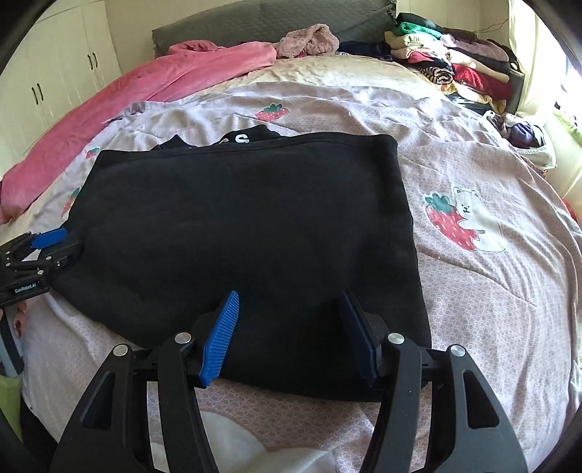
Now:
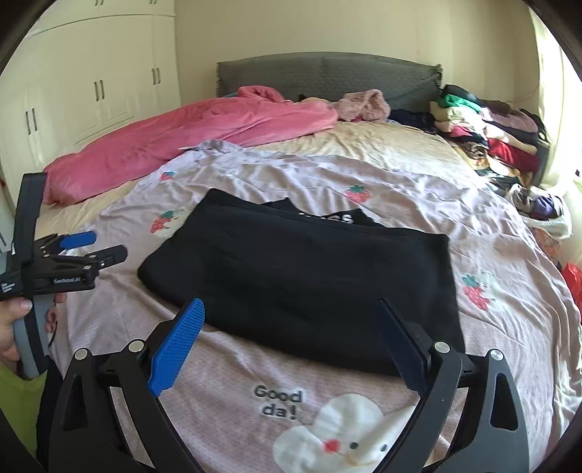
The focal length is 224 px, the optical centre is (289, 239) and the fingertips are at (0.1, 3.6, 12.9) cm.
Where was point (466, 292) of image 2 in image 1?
[434, 221]
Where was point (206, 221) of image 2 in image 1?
[92, 189]
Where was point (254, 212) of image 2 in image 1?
[135, 162]
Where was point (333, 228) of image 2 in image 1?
[218, 153]
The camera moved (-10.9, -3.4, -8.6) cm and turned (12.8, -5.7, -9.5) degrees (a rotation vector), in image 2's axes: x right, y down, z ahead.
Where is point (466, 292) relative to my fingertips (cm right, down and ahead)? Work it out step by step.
Match in image 1: (434, 221)
Lens distortion: too large to triangulate
Depth by eye ≈ 23.3 cm
Right of the camera ≈ 24.7 cm
Down from the camera ≈ 7.5 cm
From the fingertips = (right, down, depth) − fingertips = (24.7, 7.5, 23.3) − (0.1, 3.6, 12.9) = (24.6, 3.9, 10.4) cm
Between the fingers? no
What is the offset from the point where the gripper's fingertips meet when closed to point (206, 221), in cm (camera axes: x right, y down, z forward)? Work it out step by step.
Match in image 1: (92, 189)
Lens distortion: too large to triangulate
Depth by eye ≈ 33.7 cm
Right of the camera ≈ -13.1 cm
Down from the camera ≈ -2.8 cm
From the fingertips = (right, down, depth) − fingertips = (-13.1, -2.8, 33.7) − (0.1, 3.6, 12.9) = (-13.2, -6.4, 20.8) cm
Between the fingers? no
